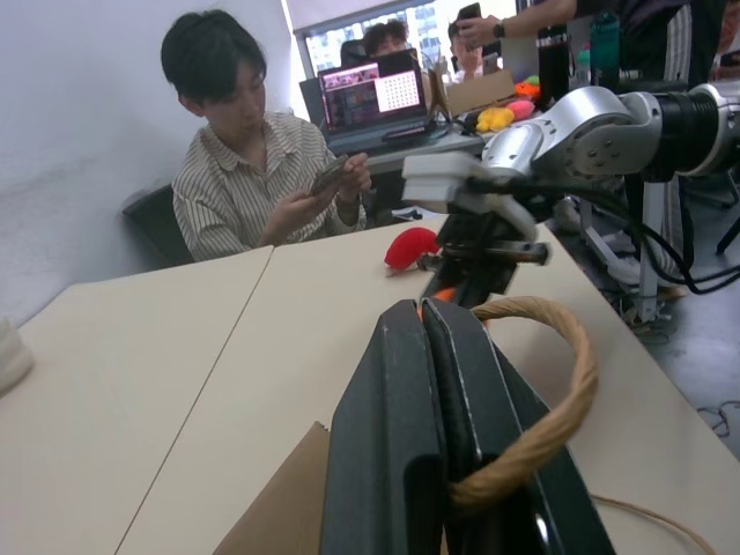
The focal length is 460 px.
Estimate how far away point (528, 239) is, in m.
0.326
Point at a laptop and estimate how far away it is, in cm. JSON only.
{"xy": [374, 97], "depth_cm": 138.9}
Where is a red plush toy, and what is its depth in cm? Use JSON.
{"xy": [417, 242], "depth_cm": 57.1}
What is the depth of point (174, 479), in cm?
37.2
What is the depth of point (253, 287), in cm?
67.5
